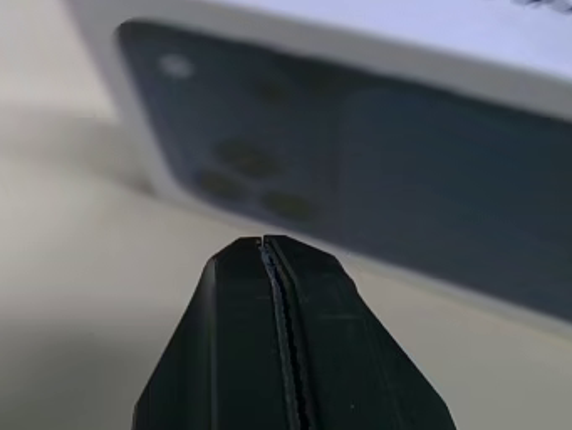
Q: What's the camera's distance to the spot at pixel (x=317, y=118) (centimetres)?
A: 12.7 centimetres, roughly.
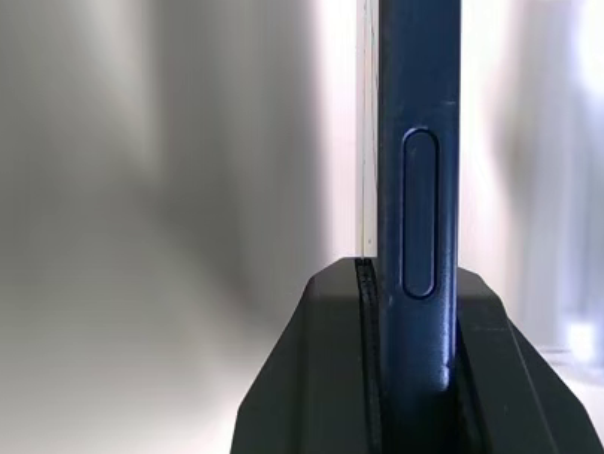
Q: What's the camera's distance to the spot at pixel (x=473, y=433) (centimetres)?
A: 5.9 centimetres, roughly.
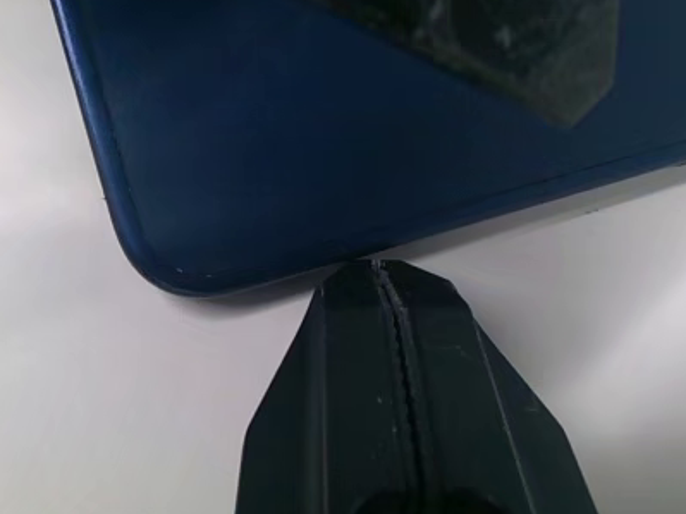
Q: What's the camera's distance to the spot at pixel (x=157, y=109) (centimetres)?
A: 8.8 centimetres, roughly.
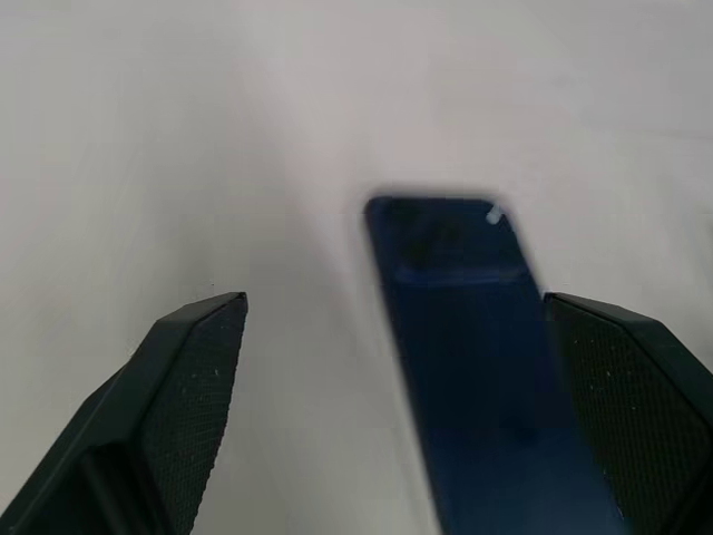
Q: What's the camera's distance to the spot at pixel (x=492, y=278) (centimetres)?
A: 19.3 centimetres, roughly.
